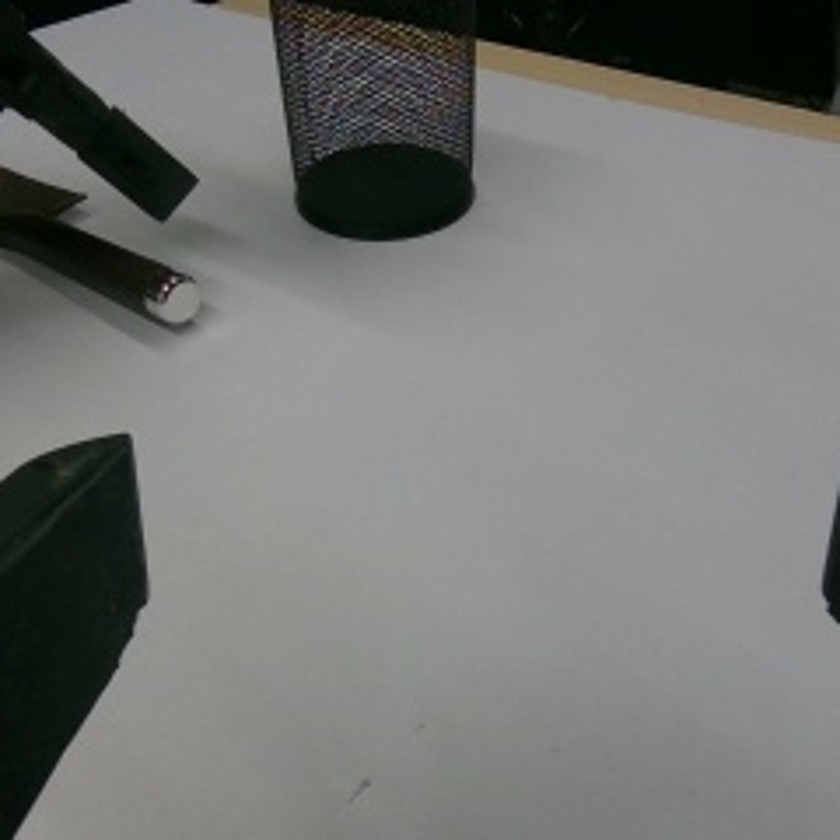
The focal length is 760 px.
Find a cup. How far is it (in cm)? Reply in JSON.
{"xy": [372, 54], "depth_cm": 27.4}
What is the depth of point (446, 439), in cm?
24.1
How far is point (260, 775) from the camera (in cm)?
16.7
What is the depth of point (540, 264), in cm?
31.0
